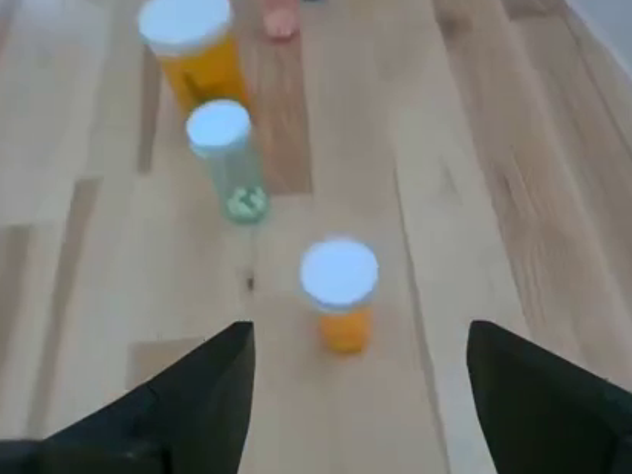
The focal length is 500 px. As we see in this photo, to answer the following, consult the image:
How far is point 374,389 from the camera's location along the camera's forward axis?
206mm

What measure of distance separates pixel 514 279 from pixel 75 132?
261mm

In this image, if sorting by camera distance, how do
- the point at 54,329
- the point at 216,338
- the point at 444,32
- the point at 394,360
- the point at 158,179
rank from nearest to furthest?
the point at 216,338, the point at 394,360, the point at 54,329, the point at 158,179, the point at 444,32

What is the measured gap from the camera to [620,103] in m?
0.273

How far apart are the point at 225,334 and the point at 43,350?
172mm

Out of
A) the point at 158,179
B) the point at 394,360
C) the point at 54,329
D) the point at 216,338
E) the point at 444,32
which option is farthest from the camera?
the point at 444,32

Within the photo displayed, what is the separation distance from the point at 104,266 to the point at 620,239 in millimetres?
249

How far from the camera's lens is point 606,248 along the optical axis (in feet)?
0.754

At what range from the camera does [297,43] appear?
1.059 feet

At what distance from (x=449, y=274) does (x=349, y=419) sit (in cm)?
8.0

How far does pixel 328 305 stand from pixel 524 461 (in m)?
0.091

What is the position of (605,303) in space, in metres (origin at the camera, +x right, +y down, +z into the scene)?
(0.125, 0.029, 0.216)

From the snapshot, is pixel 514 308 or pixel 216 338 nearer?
pixel 216 338

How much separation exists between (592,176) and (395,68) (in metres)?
0.127

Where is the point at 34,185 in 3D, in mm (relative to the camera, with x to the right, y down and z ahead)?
(-161, -29, 280)

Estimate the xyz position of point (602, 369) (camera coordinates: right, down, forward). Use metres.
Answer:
(0.117, 0.054, 0.202)

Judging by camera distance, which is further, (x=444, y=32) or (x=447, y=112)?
(x=444, y=32)

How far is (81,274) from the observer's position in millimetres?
247

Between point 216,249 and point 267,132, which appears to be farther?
point 267,132

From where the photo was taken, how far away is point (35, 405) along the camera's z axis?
21.4 centimetres

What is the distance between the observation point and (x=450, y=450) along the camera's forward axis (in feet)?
0.627

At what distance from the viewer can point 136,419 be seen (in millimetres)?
64

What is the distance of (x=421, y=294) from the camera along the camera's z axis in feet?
0.741
